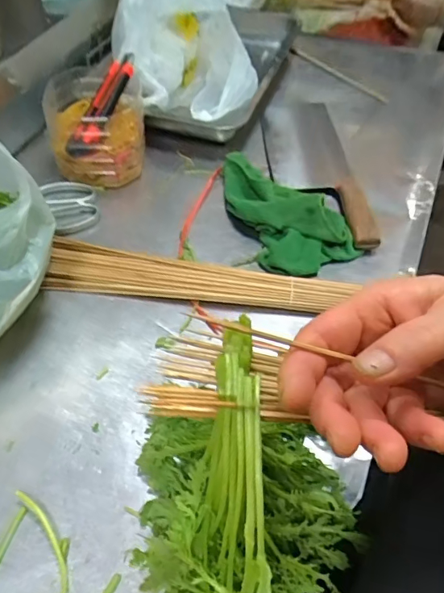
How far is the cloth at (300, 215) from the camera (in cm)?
58.9
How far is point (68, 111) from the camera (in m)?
0.606
